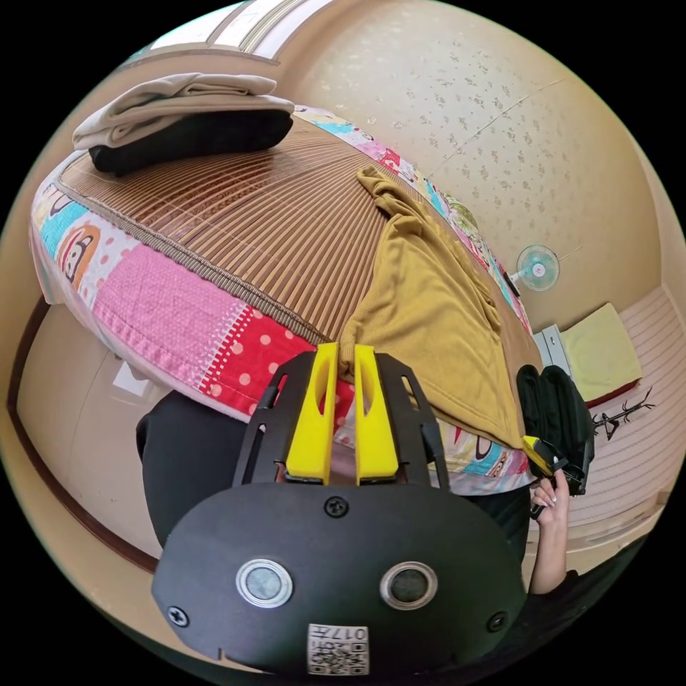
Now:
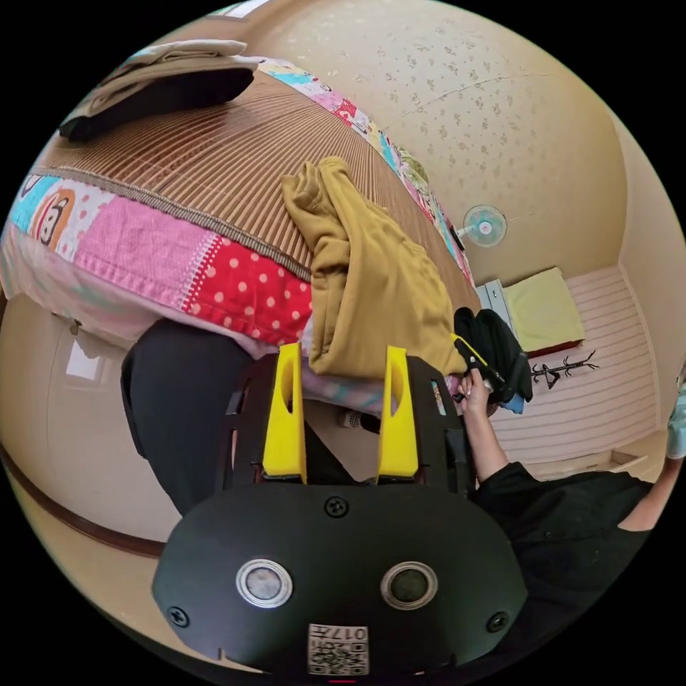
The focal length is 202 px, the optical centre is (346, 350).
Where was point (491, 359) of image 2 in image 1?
[557, 420]
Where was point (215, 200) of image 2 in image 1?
[249, 259]
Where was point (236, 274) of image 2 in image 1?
[266, 353]
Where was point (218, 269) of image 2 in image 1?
[246, 345]
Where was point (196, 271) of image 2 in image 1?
[219, 346]
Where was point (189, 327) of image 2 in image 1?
[206, 408]
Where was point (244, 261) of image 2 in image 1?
[276, 339]
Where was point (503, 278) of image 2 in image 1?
[560, 322]
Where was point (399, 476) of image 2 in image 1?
on the gripper
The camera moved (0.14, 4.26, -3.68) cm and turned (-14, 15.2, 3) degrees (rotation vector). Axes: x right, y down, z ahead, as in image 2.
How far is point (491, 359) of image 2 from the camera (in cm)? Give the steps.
Match in image 1: (557, 420)
Lens distortion: too large to triangulate
Depth ≈ 62.6 cm
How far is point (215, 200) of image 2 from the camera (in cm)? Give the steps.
Match in image 1: (249, 259)
Lens distortion: too large to triangulate
Depth ≈ 15.0 cm
